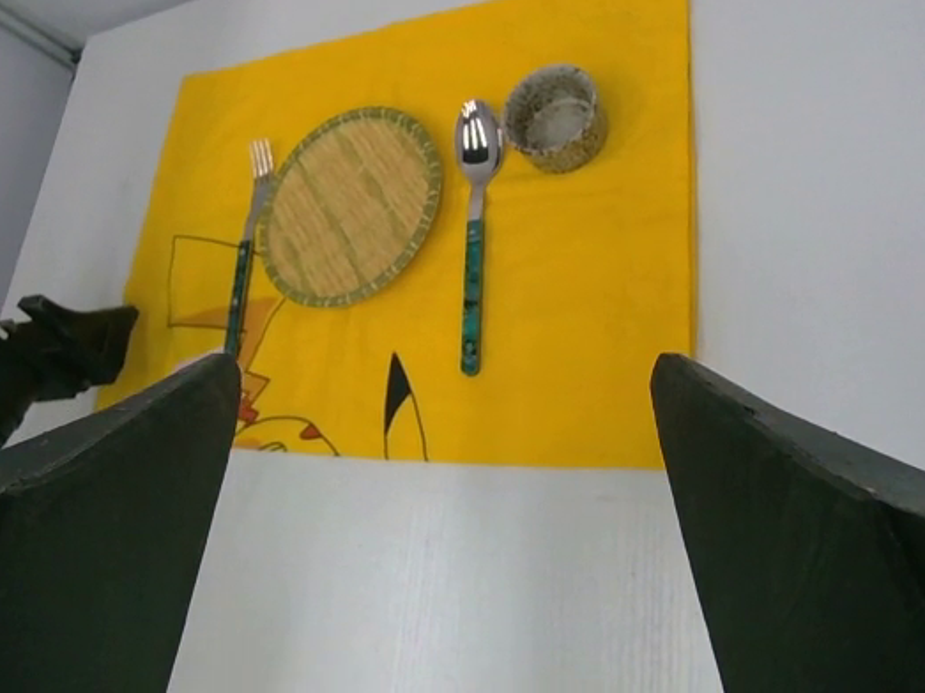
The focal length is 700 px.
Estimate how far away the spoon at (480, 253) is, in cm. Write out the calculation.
True size ≈ 20.2 cm
Edge pixels: (480, 101), (480, 366)
Apparent size = 366 - 101 = 265 px
Distance = focal length * true size / apparent size = 700 * 20.2 / 265 = 53.4 cm
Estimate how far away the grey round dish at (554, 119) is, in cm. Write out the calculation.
True size ≈ 7.7 cm
Edge pixels: (537, 71), (570, 170)
Apparent size = sqrt((570 - 537)^2 + (170 - 71)^2) = 104 px
Distance = focal length * true size / apparent size = 700 * 7.7 / 104 = 51.8 cm
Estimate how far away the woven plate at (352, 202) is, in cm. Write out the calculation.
True size ≈ 17.7 cm
Edge pixels: (302, 302), (397, 112)
Apparent size = sqrt((397 - 302)^2 + (302 - 112)^2) = 212 px
Distance = focal length * true size / apparent size = 700 * 17.7 / 212 = 58.4 cm
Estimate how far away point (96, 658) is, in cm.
9.1
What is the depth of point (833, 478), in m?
0.083
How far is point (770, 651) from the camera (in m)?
0.095
